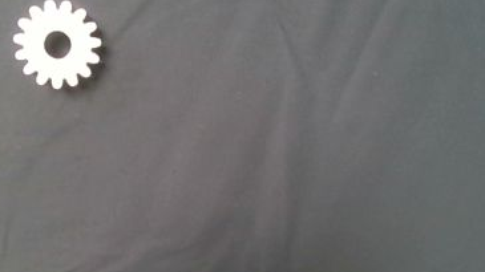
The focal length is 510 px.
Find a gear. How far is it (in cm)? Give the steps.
Pixel: (51, 27)
Edge pixels: (57, 5), (57, 88)
Size in pixels = 88 - 5 = 83 px
True size ≈ 4.9 cm
Distance = focal length * true size / size in pixels = 510 * 4.9 / 83 = 30.1 cm
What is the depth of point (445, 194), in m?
0.375
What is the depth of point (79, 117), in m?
0.342
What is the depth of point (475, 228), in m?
0.381
